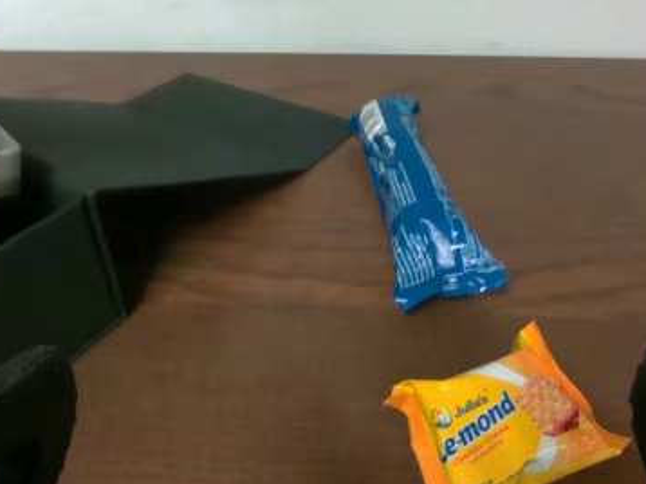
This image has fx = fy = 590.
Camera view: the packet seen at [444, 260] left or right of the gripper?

The packet seen at [444, 260]? right.

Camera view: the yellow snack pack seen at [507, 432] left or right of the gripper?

The yellow snack pack seen at [507, 432]? right.

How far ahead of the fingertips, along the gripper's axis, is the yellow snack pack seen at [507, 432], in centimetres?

Around 9.7 centimetres forward.

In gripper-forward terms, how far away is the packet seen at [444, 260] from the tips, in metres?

About 0.184 metres.

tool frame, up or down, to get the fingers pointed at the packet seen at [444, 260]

To aim directly at the packet seen at [444, 260], the end effector must shift, in its own frame, down.

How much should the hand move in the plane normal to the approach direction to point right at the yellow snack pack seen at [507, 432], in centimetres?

The gripper should go 6.4 centimetres right and 11.7 centimetres down.

